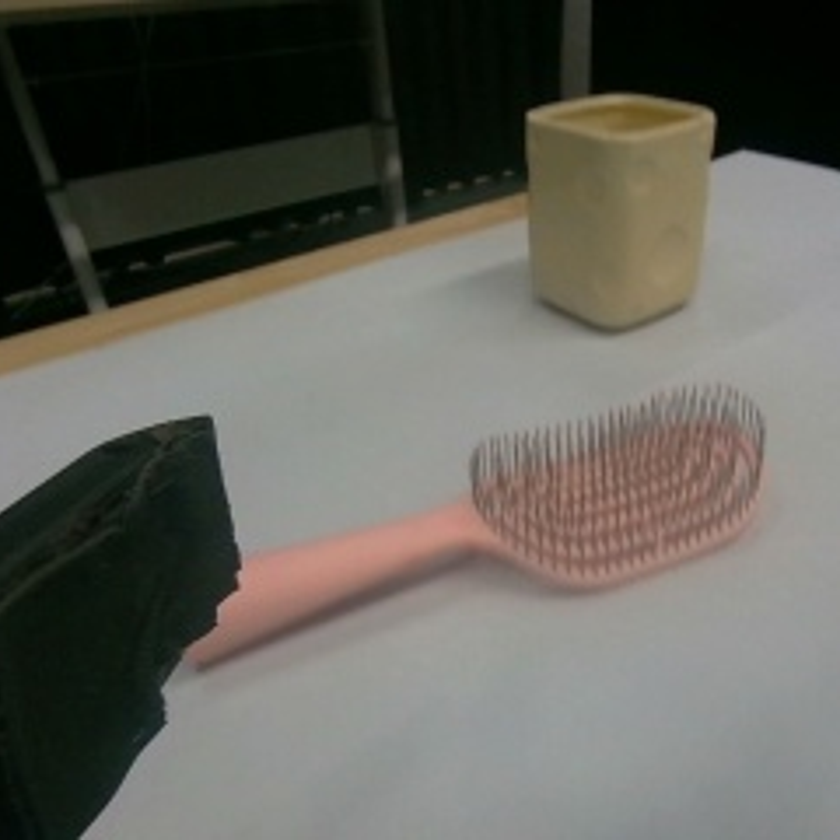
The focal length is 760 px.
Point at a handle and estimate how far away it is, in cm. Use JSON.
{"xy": [299, 579], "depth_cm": 24.8}
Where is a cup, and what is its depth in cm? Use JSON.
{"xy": [617, 145], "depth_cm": 37.1}
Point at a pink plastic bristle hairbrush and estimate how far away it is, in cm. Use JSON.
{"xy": [614, 495], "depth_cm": 29.6}
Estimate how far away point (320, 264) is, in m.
0.57
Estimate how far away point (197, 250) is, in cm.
209.6
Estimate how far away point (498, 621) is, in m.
0.26
